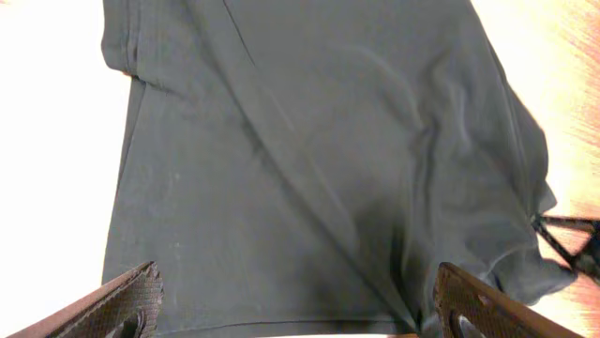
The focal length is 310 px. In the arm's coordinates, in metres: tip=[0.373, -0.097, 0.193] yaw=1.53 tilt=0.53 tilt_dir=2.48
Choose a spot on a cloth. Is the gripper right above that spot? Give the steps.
Cloth: pixel (334, 163)
Spot straight below the gripper: (229, 197)
Gap right in the image: about 0.110 m
Gap up in the image: about 0.033 m
Image right, in the arm's axes = (cos(yaw), sin(yaw)) = (cos(1.53), sin(1.53)) = (0.041, 0.999)
Image up, in the arm's axes = (-sin(yaw), cos(yaw)) = (-0.999, 0.041)
Move = gap right * image right + gap up * image up = 0.110 * (0.041, 0.999) + 0.033 * (-0.999, 0.041) = (-0.028, 0.111) m
New position = tip + move = (0.373, -0.097) + (-0.028, 0.111) = (0.345, 0.014) m
Length of the move = sqrt((-0.028)^2 + 0.111^2) = 0.114 m
Lined up (within 0.02 m)? 0.114 >= 0.02, so no
